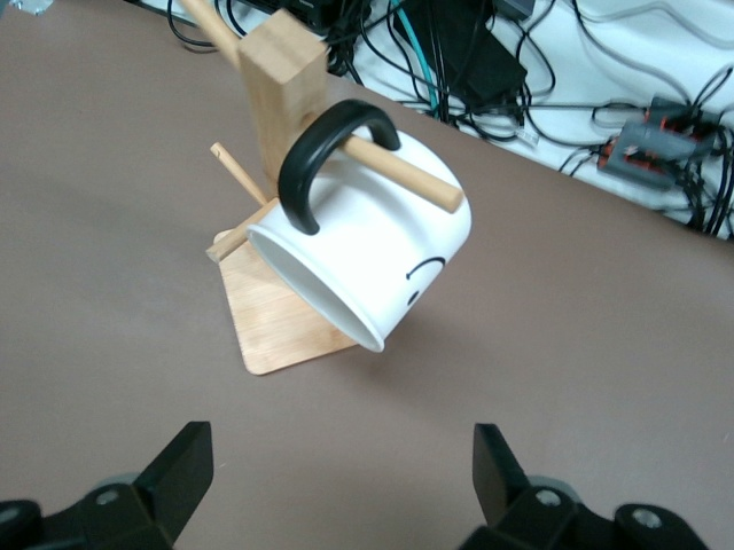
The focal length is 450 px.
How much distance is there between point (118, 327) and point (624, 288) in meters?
0.571

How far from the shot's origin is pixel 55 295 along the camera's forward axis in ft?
1.492

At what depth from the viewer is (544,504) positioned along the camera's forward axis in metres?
0.101

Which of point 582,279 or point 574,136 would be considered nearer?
point 582,279

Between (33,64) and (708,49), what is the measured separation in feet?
3.013

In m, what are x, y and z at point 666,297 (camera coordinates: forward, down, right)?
(0.534, 0.021, 0.359)

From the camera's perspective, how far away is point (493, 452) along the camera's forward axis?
12.7cm

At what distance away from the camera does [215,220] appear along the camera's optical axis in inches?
19.54

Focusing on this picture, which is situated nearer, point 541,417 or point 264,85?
point 264,85

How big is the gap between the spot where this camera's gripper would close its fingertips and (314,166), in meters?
0.108

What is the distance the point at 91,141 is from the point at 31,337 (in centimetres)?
22.7

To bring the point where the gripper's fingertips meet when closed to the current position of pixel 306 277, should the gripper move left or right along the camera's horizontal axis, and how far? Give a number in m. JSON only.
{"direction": "left", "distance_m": 0.029}

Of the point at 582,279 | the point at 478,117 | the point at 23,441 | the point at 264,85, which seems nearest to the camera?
the point at 264,85

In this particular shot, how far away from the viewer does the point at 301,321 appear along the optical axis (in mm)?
469

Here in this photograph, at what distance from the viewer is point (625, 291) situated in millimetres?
530

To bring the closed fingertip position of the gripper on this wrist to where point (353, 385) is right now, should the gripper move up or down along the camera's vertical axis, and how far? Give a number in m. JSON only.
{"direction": "down", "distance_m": 0.048}

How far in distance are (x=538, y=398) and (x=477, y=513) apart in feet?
0.447

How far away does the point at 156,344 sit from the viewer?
1.488ft

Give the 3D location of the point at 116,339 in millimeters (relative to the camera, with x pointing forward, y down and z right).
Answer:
(450, 61, -259)

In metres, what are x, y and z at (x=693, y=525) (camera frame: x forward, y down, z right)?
(0.465, 0.259, 0.340)

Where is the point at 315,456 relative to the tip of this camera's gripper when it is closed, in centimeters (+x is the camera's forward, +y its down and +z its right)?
(27.7, 11.4, -4.4)

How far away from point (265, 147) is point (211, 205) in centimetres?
30.6

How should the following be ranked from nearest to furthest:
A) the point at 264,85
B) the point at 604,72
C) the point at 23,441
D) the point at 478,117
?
the point at 264,85 < the point at 23,441 < the point at 478,117 < the point at 604,72

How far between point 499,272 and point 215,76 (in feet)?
1.380

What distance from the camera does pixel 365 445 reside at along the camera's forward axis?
17.71 inches

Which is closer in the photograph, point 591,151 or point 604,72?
point 591,151

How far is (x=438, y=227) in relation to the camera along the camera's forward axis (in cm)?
21.4
